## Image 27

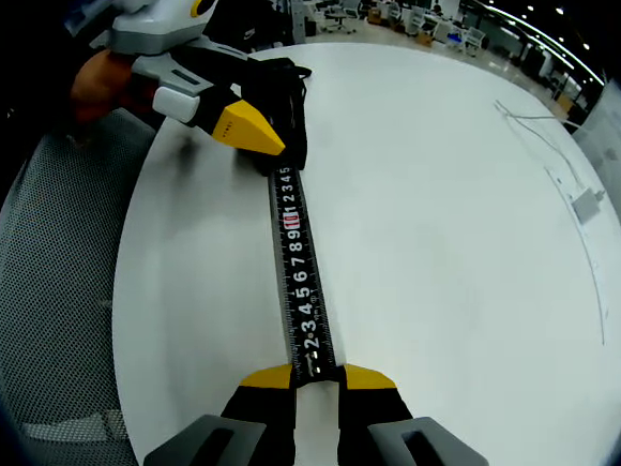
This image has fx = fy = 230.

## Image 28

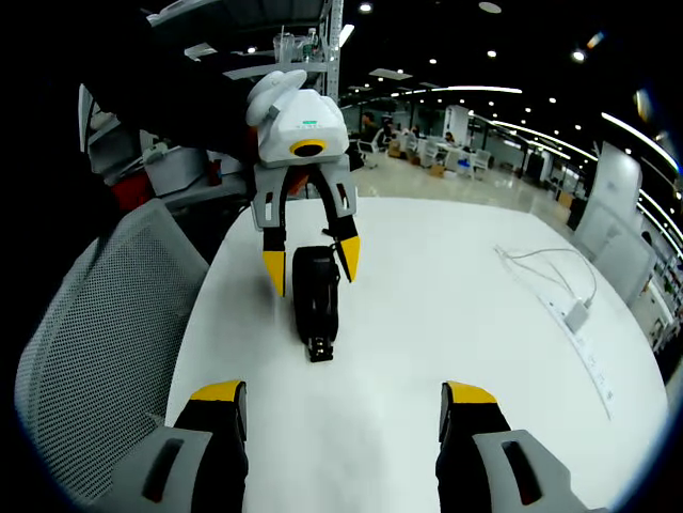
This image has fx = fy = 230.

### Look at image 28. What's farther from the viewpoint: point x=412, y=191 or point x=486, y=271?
Point x=412, y=191

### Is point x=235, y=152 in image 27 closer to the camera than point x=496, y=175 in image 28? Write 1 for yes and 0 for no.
1

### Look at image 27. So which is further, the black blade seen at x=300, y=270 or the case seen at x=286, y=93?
The case

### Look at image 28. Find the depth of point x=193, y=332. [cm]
Around 23.2 cm

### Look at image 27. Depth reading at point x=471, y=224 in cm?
Around 15.5 cm

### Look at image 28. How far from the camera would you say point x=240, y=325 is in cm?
Around 25.0 cm

